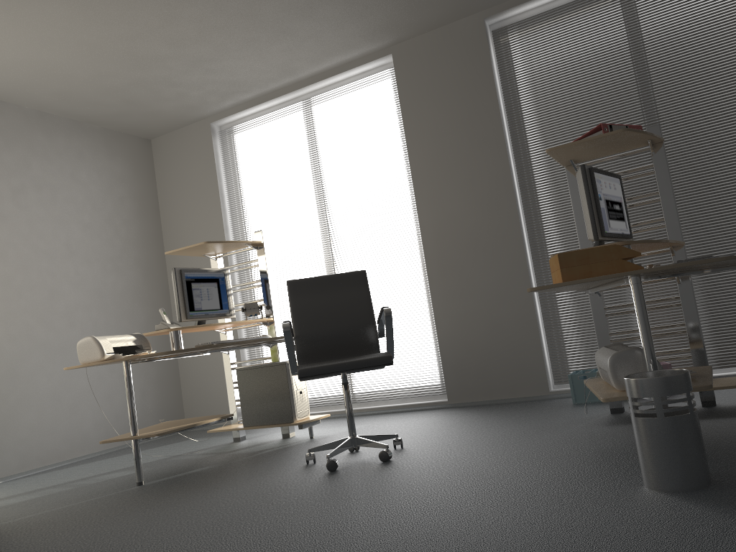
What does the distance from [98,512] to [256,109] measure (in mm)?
4033

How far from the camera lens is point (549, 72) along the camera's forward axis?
474 centimetres

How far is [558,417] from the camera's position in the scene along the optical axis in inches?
150

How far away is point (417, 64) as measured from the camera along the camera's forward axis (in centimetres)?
518

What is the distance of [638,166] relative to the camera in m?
4.44

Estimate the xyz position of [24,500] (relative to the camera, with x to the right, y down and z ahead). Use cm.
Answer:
(-201, 131, 373)

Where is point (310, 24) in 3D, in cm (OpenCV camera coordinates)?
(-42, -187, 474)

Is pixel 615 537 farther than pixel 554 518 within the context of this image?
No

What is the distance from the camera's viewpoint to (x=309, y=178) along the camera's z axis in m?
5.88

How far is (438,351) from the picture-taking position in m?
5.13

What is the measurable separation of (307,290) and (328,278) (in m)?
0.14

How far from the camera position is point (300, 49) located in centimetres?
510

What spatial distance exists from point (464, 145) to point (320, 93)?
1.57 meters

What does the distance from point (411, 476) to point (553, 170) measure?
9.14 ft

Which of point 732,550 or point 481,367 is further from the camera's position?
point 481,367

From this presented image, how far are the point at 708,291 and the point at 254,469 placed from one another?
3.13 meters

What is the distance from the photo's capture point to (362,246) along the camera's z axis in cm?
561

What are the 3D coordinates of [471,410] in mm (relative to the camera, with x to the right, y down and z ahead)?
(759, 986, 4690)

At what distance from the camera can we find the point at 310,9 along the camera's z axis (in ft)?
14.8

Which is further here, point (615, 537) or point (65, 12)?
point (65, 12)

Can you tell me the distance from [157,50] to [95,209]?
176 centimetres

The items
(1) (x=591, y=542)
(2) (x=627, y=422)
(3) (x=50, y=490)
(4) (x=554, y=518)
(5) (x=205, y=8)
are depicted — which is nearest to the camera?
(1) (x=591, y=542)

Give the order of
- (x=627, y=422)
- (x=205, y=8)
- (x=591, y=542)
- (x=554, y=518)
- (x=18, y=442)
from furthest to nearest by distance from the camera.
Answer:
(x=18, y=442), (x=205, y=8), (x=627, y=422), (x=554, y=518), (x=591, y=542)
